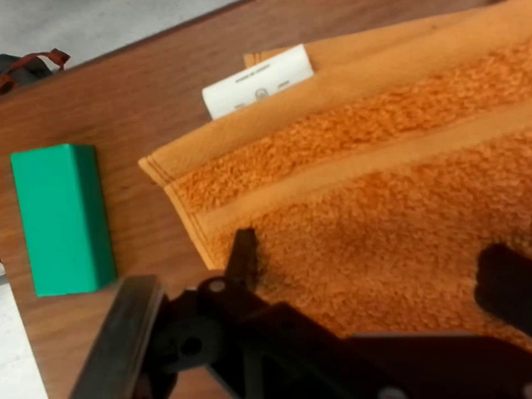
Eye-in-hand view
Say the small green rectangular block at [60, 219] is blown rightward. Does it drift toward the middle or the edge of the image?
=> the middle
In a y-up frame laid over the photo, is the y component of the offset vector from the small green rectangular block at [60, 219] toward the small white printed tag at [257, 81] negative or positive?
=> positive
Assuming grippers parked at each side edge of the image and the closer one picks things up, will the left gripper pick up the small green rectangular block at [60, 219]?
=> yes
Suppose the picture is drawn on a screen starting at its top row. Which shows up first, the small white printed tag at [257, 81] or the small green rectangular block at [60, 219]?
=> the small white printed tag
